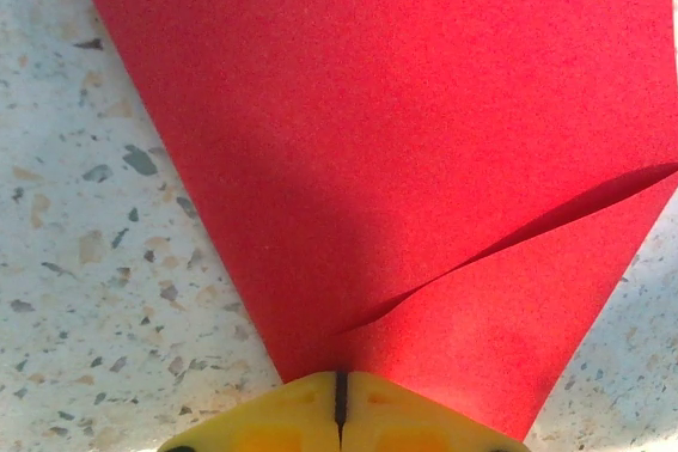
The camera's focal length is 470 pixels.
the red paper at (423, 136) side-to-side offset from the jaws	1.4 centimeters to the right
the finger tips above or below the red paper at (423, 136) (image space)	below
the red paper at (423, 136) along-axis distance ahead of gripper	1.0 centimeters
